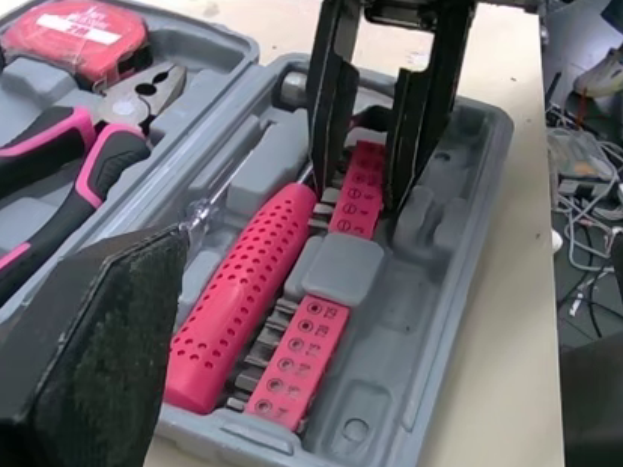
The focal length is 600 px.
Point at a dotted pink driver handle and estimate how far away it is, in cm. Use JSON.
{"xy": [241, 297], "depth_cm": 18.9}
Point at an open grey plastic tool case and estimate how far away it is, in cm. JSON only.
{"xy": [372, 430], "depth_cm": 18.0}
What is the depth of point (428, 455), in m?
0.185
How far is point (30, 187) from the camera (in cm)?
22.7
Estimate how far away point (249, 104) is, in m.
0.269
